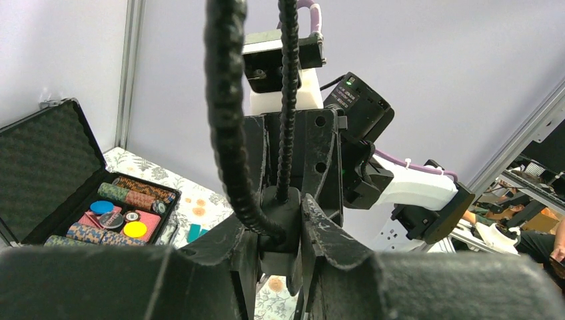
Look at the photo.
Prompt: which is nearer, the surface at 346,21 or the surface at 311,237
Response: The surface at 311,237.

Prompt: What's the depth to the surface at 536,91? Roughly is fine.
Response: Roughly 65 cm.

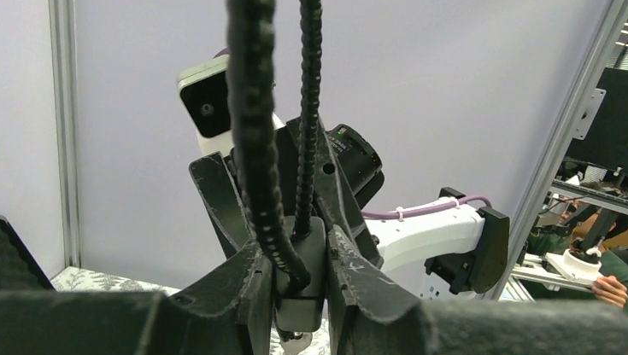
Prompt: which is nearer, the surface at 578,233 or the surface at 611,340
Response: The surface at 611,340.

Prompt: What's the depth to the surface at 519,13? Roughly is fine.
Response: Roughly 69 cm.

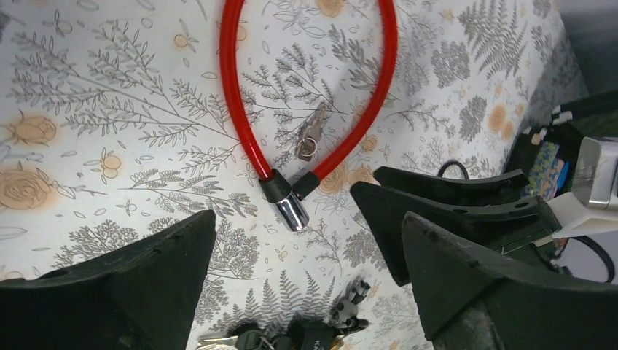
Prompt: which is nearer, the surface at 100,70 or the surface at 297,332
Response: The surface at 100,70.

Prompt: What's the depth to the surface at 431,220? Roughly is fine.
Response: Roughly 21 cm.

